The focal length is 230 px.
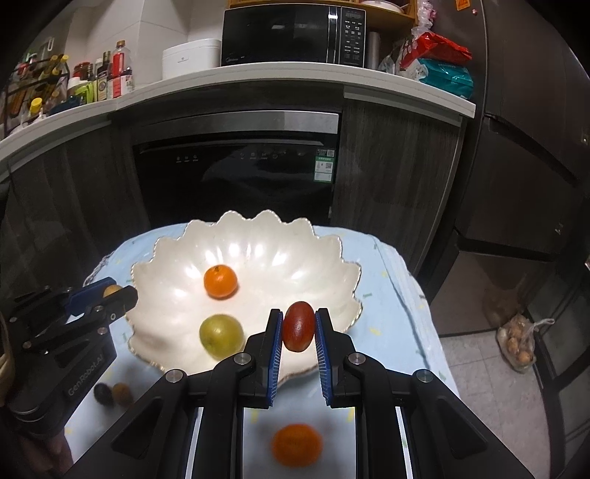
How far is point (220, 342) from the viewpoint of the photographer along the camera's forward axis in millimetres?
200

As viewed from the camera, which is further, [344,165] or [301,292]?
[344,165]

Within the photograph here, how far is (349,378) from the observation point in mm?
69

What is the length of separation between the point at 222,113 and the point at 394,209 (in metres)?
0.502

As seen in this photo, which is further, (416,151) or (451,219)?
(451,219)

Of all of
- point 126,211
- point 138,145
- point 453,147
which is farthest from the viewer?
point 126,211

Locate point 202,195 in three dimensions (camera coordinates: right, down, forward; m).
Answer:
(-0.270, -0.165, 0.582)

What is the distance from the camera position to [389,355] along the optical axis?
0.232m

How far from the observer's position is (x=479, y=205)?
0.417 meters

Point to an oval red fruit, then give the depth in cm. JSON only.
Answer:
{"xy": [298, 326], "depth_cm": 11.0}

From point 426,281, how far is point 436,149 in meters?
0.412

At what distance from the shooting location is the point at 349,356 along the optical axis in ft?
0.249

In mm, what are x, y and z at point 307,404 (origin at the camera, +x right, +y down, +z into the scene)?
(9, 151, 191)

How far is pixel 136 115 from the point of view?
42.1cm

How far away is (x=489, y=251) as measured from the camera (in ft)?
1.568

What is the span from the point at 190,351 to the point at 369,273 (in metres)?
0.275

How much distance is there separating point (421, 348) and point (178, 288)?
0.334m

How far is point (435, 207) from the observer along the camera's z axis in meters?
0.549
